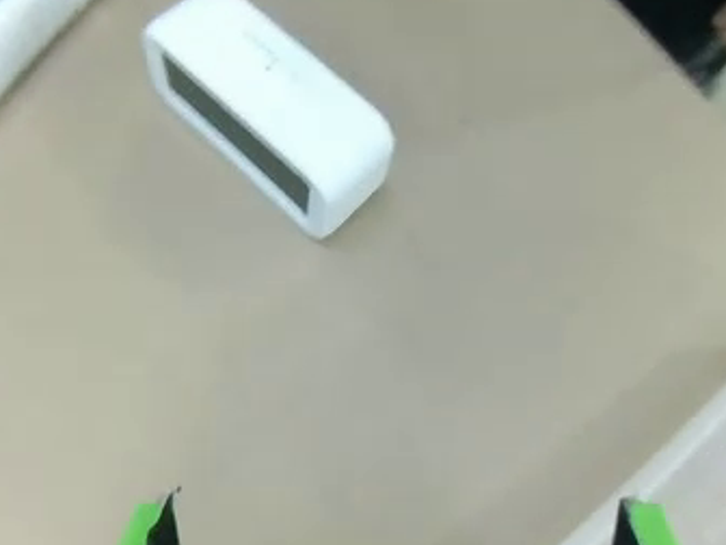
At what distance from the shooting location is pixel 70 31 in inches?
17.41

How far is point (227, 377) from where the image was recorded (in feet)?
1.268

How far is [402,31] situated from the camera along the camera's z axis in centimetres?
45.7

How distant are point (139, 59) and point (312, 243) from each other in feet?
0.508

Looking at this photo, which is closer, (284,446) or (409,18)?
(284,446)

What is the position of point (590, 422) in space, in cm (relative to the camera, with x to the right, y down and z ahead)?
(11.9, 7.8, 39.3)

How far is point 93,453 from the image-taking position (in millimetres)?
369

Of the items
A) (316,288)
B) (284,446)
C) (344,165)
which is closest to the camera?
(344,165)

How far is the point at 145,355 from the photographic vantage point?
0.386m

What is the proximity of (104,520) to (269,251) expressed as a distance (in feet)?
0.529

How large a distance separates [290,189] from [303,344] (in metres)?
0.079

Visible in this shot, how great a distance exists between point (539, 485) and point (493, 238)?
13.3 centimetres

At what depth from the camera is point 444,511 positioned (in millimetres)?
374

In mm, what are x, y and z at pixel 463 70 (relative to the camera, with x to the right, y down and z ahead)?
(59, -120, 452)

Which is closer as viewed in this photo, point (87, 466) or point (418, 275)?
point (87, 466)

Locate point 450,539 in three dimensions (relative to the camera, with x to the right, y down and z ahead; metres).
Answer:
(0.043, 0.131, 0.370)

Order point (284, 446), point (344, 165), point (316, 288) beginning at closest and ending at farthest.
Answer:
point (344, 165), point (284, 446), point (316, 288)

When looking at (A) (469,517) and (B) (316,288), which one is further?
(B) (316,288)

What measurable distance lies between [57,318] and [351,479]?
17.3cm

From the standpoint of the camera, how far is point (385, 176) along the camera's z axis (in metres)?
0.426

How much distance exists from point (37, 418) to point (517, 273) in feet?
0.862

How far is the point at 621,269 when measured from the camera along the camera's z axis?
1.382 feet

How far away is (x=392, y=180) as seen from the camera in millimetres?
426
